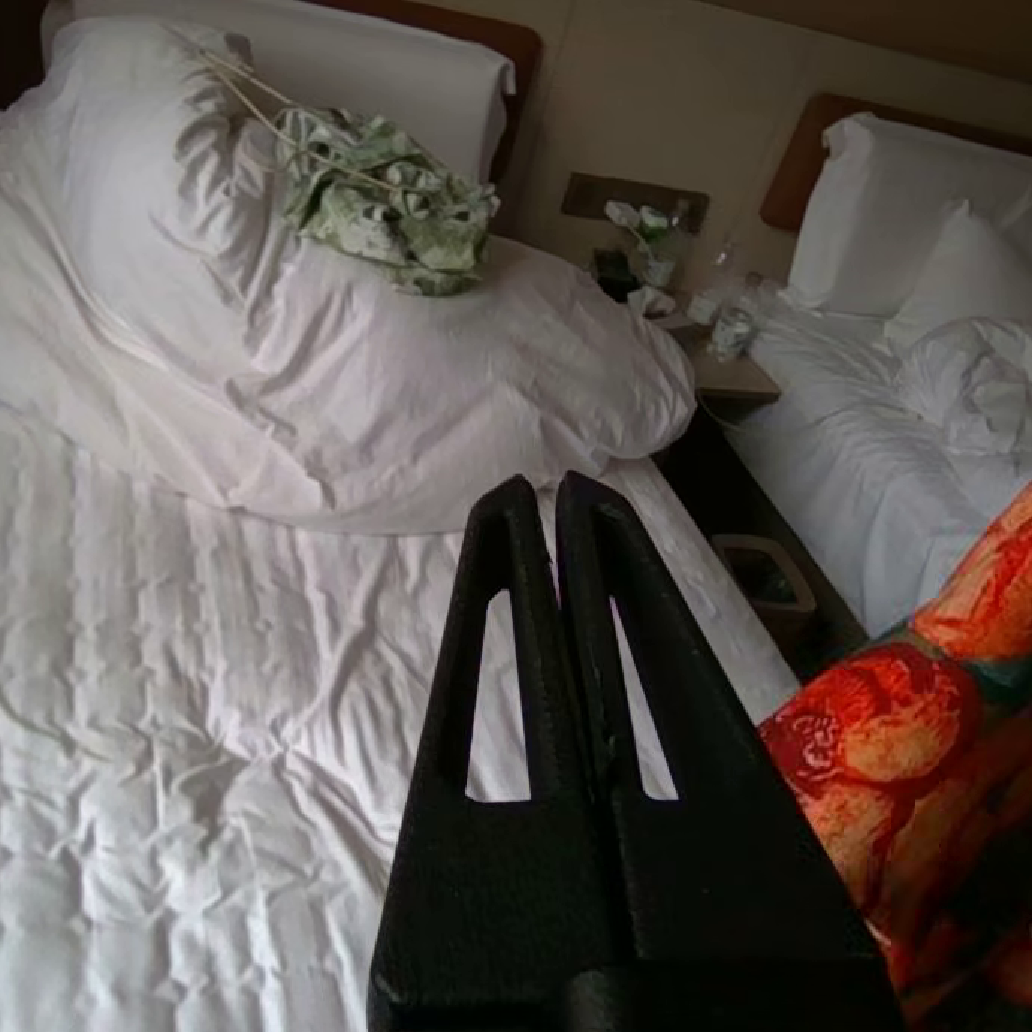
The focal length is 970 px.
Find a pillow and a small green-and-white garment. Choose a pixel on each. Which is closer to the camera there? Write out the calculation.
Pillow: pixel (902, 169), depth: about 209.6 cm
Small green-and-white garment: pixel (410, 226), depth: about 112.8 cm
Comparison: 112.8 < 209.6
Closer: small green-and-white garment
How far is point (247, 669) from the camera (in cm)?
98.4
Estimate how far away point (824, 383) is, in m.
1.908
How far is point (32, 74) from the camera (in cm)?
154.7
